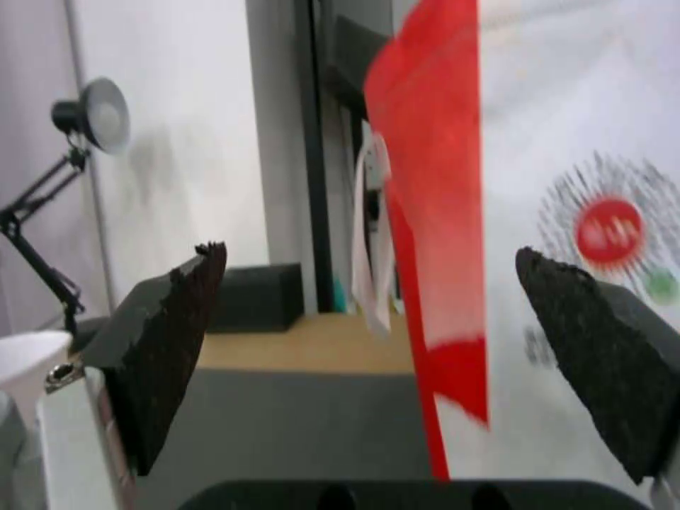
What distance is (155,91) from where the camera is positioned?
0.907 meters

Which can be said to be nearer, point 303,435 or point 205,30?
point 303,435

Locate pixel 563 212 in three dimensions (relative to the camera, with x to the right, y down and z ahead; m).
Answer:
(0.090, -0.014, 0.139)

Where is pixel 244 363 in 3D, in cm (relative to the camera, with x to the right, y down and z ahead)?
(-17.6, 14.5, 62.5)

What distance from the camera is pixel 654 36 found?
4.95 inches

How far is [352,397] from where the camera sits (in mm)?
479

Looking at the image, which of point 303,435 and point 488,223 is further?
point 303,435

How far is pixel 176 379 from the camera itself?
9.0cm

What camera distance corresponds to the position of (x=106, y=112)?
2.494ft

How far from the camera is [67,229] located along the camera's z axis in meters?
1.000

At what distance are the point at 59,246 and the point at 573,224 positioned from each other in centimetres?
127.8

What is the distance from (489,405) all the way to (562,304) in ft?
0.232

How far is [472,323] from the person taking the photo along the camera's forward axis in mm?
161

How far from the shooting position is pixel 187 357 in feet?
0.313

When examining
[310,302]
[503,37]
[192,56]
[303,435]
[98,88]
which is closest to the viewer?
[503,37]

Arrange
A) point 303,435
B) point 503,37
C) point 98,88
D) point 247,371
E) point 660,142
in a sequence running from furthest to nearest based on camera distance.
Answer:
1. point 98,88
2. point 247,371
3. point 303,435
4. point 503,37
5. point 660,142

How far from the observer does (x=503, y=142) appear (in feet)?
0.489

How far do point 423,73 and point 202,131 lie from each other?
82.0cm

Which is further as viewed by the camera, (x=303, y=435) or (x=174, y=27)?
(x=174, y=27)

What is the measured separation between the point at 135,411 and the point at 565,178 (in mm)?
157

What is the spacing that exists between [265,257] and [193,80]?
0.385 m

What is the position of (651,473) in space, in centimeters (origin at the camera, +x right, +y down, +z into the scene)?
(6.8, 3.6, 7.6)

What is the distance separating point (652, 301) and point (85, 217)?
120.5 cm
